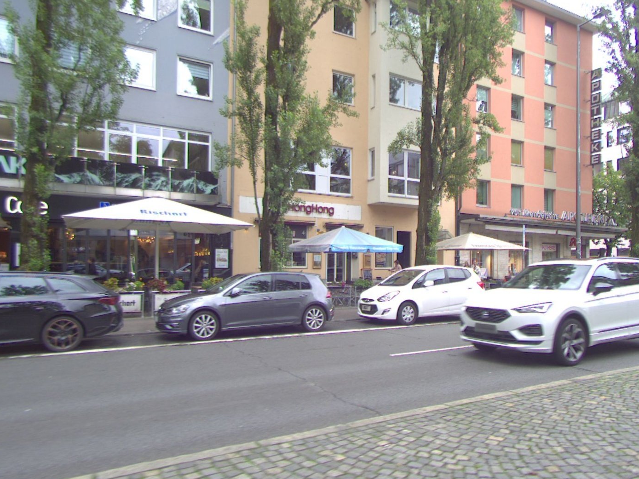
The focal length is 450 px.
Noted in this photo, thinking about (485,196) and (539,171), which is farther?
(539,171)

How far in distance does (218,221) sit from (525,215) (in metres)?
19.9

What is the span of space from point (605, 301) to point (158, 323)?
27.8 feet

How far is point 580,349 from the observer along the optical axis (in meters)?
6.87

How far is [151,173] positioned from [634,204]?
27.6 meters

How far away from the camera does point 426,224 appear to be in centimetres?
1927

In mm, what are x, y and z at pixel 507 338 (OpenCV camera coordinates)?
(3381, 1702, 7955)

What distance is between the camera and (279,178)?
1549cm

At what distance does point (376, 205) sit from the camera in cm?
2492

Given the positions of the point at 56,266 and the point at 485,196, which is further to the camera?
the point at 485,196

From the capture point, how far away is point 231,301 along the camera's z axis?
32.7 feet

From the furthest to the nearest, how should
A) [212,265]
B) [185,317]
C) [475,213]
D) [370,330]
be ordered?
[475,213], [212,265], [370,330], [185,317]

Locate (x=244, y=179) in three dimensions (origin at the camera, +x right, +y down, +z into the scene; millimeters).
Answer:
(-3487, -2676, 21570)

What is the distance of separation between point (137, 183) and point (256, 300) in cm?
1026

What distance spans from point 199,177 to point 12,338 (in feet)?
39.0

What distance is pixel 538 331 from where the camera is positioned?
280 inches

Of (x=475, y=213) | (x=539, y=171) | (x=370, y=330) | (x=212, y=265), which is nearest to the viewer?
(x=370, y=330)

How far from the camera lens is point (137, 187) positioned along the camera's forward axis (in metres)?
18.0

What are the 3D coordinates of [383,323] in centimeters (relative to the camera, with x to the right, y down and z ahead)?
(167, 211, 1168)

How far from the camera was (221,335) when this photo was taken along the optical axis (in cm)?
978

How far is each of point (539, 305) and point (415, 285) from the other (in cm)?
540

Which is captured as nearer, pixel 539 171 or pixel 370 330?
pixel 370 330

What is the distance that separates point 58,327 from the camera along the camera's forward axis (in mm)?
8457
